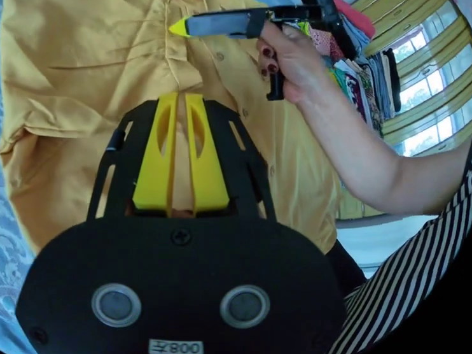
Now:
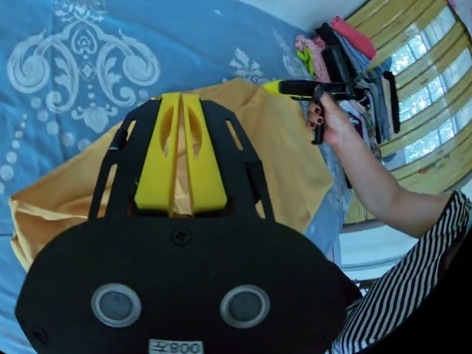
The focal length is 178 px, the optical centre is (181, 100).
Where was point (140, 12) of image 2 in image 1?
out of view
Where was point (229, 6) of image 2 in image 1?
out of view
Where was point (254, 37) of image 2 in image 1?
out of view
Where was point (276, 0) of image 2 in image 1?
out of view
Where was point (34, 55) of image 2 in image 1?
out of view
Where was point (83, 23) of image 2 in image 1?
out of view
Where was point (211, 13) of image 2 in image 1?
out of view
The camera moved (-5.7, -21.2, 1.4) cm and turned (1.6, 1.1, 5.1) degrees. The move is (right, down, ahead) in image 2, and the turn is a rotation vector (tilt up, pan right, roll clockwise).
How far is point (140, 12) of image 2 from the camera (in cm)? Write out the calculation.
In image 1: out of view, so can't triangulate
Depth ≈ 36.6 cm
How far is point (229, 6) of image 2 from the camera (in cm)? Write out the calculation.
In image 1: out of view, so can't triangulate
Depth ≈ 59.0 cm
